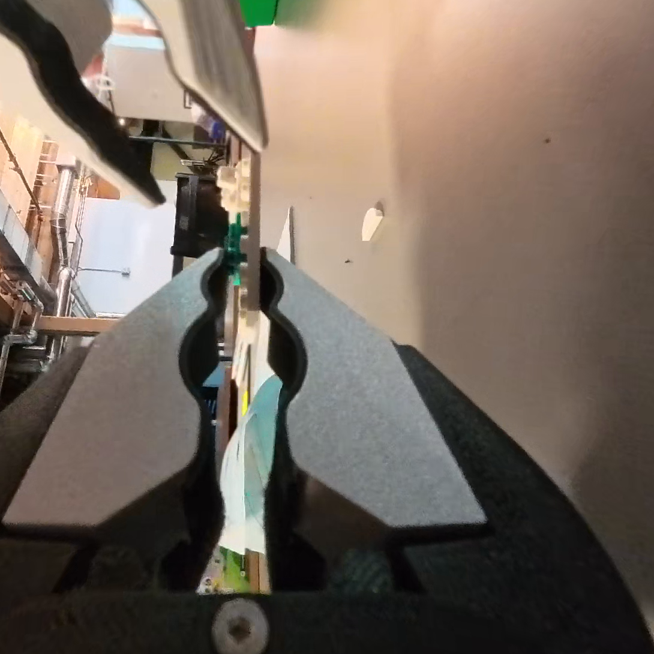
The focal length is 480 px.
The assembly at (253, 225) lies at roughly 0.125 m from the camera.
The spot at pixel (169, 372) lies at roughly 0.086 m from the camera.
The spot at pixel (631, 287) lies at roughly 0.085 m from the camera.
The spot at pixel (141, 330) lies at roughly 0.094 m from the camera.
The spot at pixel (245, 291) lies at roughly 0.125 m from the camera.
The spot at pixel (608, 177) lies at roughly 0.089 m from the camera.
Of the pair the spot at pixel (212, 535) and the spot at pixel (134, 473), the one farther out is the spot at pixel (212, 535).
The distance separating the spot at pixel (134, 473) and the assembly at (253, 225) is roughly 0.075 m.
